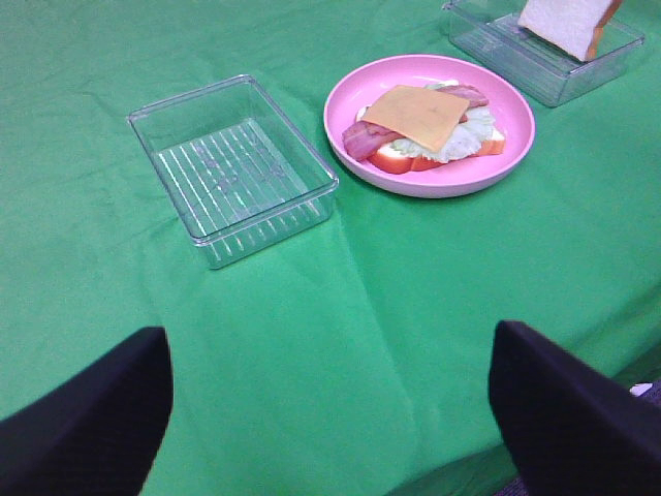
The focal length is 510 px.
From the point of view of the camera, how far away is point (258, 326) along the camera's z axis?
15.78 inches

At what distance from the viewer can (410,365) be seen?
37.8 centimetres

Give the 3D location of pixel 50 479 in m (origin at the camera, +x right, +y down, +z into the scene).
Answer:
(-0.038, 0.035, 0.070)

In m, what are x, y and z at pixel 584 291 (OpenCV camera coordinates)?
(0.209, 0.054, 0.419)

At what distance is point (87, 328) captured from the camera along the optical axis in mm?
402

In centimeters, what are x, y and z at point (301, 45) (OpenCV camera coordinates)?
(-3.5, -23.4, 66.7)

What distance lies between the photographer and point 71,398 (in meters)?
0.085

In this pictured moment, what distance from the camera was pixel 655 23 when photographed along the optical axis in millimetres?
690

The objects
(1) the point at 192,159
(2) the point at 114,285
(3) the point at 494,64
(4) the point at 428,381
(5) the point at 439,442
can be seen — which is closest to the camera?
(5) the point at 439,442

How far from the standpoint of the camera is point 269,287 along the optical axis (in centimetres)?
42.4

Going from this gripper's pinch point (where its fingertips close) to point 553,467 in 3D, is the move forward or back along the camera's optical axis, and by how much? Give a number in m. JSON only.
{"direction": "back", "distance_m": 0.027}

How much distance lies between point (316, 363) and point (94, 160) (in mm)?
324

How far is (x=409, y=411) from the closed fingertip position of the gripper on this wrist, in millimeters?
262

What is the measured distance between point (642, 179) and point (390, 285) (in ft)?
0.926

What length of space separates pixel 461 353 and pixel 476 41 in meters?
0.412

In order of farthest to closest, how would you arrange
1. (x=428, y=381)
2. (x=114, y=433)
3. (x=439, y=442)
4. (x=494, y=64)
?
(x=494, y=64) → (x=428, y=381) → (x=439, y=442) → (x=114, y=433)

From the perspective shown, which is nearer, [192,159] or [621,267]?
[621,267]

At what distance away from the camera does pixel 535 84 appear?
0.580 m

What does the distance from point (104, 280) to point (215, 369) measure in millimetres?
131

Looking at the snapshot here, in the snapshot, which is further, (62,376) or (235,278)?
(235,278)

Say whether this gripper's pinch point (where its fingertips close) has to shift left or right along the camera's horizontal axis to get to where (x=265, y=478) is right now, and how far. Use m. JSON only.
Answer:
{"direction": "left", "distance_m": 0.040}

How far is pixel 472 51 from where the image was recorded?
63.9 cm

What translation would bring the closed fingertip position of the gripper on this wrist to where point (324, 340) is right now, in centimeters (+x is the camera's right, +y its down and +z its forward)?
(-0.3, 5.7, 27.1)

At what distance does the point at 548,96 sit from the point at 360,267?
1.027ft

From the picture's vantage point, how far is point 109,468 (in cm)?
9.0

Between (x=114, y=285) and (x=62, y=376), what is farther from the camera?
(x=114, y=285)

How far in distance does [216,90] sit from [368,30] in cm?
26.3
